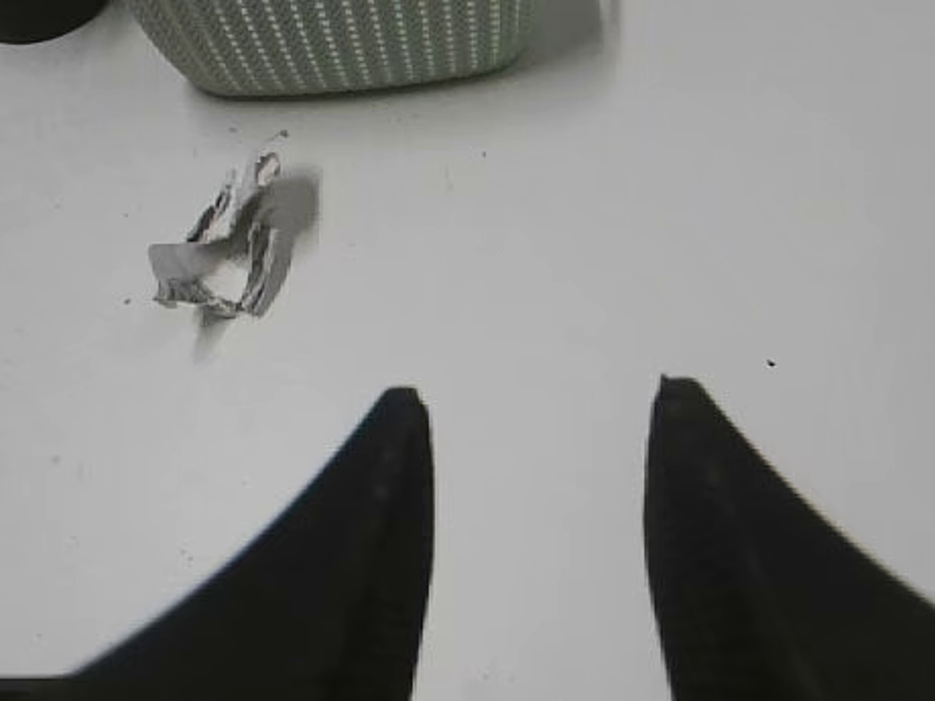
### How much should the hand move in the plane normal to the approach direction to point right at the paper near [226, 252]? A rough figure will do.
Left 13 cm, then down 10 cm.

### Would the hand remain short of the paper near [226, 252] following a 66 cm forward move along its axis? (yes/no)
No.

